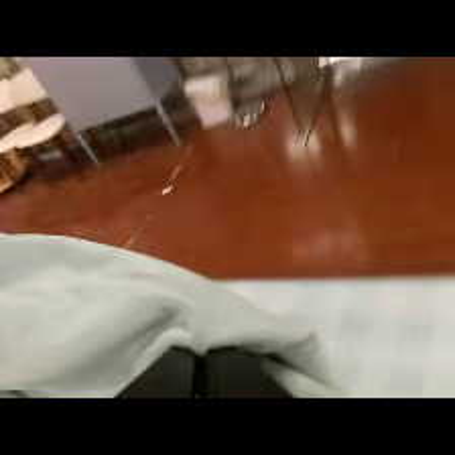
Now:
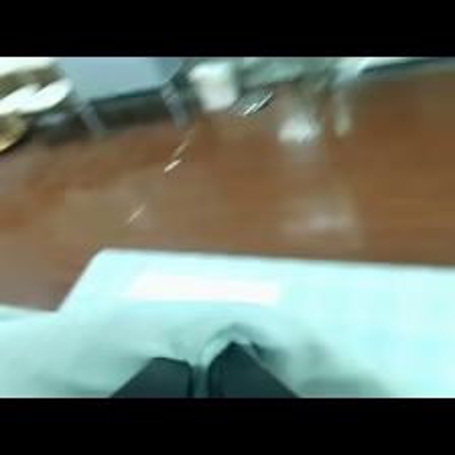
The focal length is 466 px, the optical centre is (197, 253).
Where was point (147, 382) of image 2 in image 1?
on the gripper
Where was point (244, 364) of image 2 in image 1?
on the gripper
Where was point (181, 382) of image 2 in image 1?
on the gripper
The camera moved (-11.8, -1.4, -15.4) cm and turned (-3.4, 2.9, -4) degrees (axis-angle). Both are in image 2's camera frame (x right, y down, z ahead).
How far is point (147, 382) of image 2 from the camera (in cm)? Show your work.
Match in image 1: it moves with the camera, so can't triangulate
Depth by eye: about 13.9 cm
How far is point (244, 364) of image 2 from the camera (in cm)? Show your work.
Match in image 1: it moves with the camera, so can't triangulate
Depth by eye: about 15.6 cm
